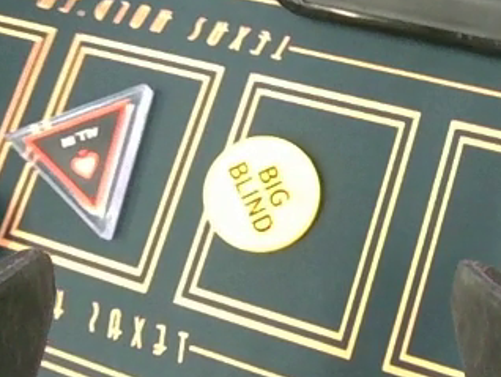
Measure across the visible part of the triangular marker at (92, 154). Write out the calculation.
Physical size ≈ 6.0 cm
Opposite edges: (55, 191), (151, 98)
Size in pixels = √((151 - 55)² + (191 - 98)²) = 134 px
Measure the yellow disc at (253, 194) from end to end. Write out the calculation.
Physical size ≈ 5.1 cm
Opposite edges: (204, 194), (320, 194)
Size in pixels = 320 - 204 = 116 px
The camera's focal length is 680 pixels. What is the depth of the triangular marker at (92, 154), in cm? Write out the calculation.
Depth = focal length · physical size / size in pixels = 680 · 6.0 / 134 = 30.4 cm
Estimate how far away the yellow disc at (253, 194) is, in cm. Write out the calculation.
Depth = focal length · physical size / size in pixels = 680 · 5.1 / 116 = 29.9 cm
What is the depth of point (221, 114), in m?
0.307
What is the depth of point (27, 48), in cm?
33.5
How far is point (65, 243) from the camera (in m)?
0.305
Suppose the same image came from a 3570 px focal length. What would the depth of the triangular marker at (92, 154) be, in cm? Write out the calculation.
Depth = focal length · physical size / size in pixels = 3570 · 6.0 / 134 = 159.9 cm
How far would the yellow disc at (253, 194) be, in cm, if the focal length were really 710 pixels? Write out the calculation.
Depth = focal length · physical size / size in pixels = 710 · 5.1 / 116 = 31.2 cm
